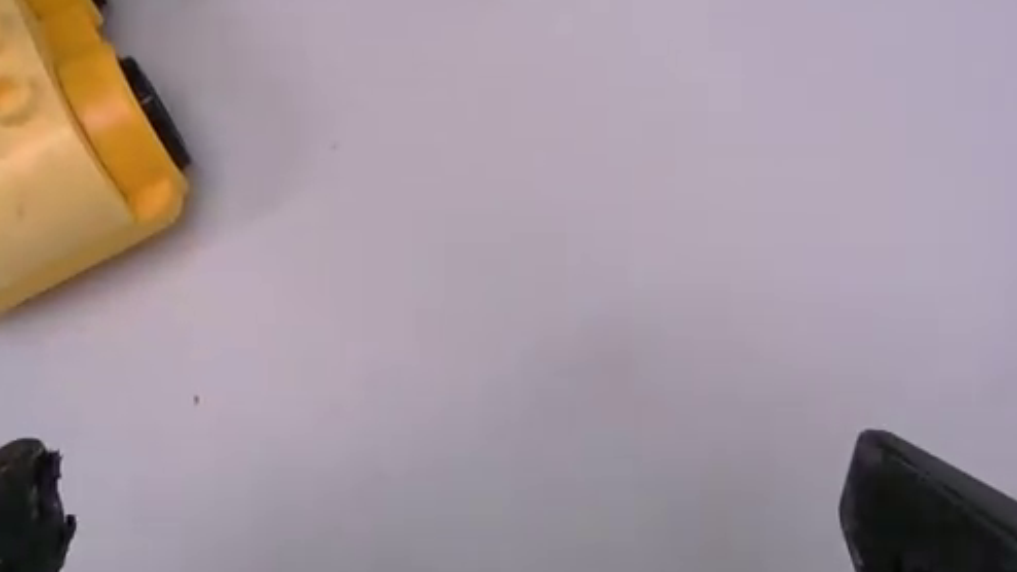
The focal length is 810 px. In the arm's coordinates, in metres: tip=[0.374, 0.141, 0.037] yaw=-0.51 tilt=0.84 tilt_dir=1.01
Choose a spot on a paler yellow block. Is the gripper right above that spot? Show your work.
Paler yellow block: pixel (25, 155)
Spot straight below the gripper: (436, 495)
Offset right in the image ≈ -0.076 m
Offset up in the image ≈ 0.057 m
Image right, in the arm's axes = (cos(yaw), sin(yaw)) = (cos(-0.51), sin(-0.51)) = (0.873, -0.488)
Image up, in the arm's axes = (-sin(yaw), cos(yaw)) = (0.488, 0.873)
Move = offset right × image right + offset up × image up = -0.076 × (0.873, -0.488) + 0.057 × (0.488, 0.873) = (-0.039, 0.087) m
Goal = tip + move = (0.374, 0.141) + (-0.039, 0.087) = (0.335, 0.228) m
Length of the move = √((-0.039)² + 0.087²) = 0.095 m
Lined up (within 0.02 m)? 0.095 ≥ 0.02, so no
